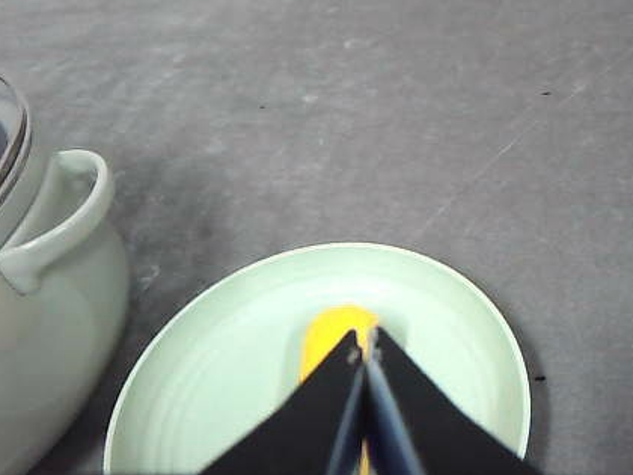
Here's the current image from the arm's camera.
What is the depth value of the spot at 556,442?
309 mm from the camera.
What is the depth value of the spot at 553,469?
301 mm from the camera.
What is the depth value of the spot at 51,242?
301 mm from the camera.
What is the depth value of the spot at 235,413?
357 mm from the camera.
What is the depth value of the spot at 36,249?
300 mm from the camera.
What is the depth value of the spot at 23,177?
320 mm from the camera.
